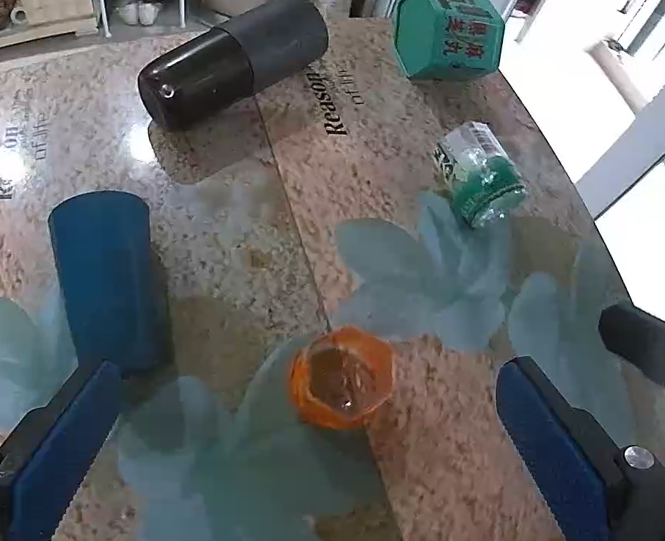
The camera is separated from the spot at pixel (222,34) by 0.34m.
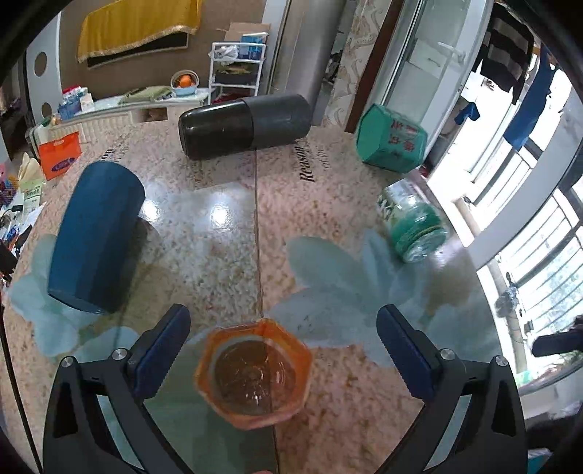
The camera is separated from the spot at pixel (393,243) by 0.22m.
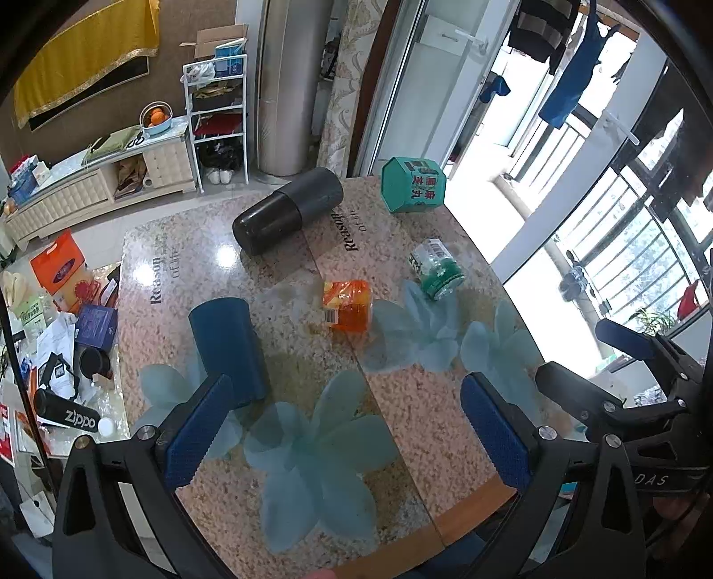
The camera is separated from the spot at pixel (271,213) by 0.36m.
